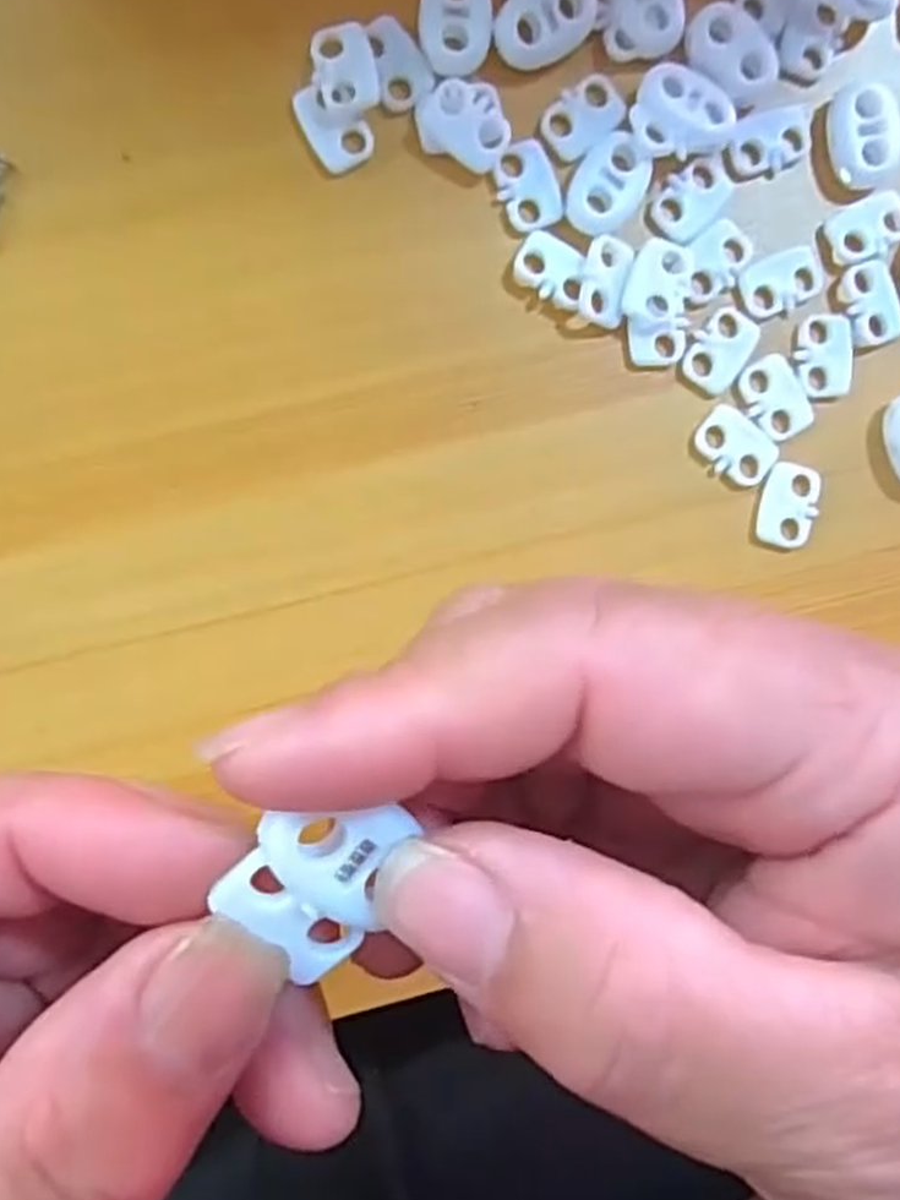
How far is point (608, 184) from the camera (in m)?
0.20
